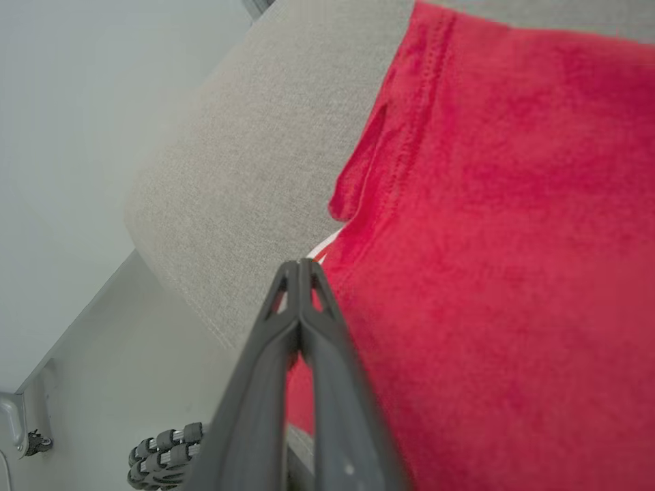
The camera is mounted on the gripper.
The surface at x=263, y=162 appears at a camera distance of 0.274 metres.
The surface at x=106, y=222 appears at a camera distance of 0.744 metres.
The surface at x=217, y=278 appears at a camera distance of 0.255 metres.
The surface at x=140, y=62 appears at a camera distance of 0.718 metres.
The surface at x=299, y=136 appears at a camera distance of 0.262 metres.
The surface at x=99, y=51 appears at a camera distance of 0.660 metres.
The distance from the camera to the surface at x=54, y=129 comes out to 0.665 metres.
The surface at x=99, y=51 lies at a distance from the surface at x=106, y=222 of about 0.379 metres.
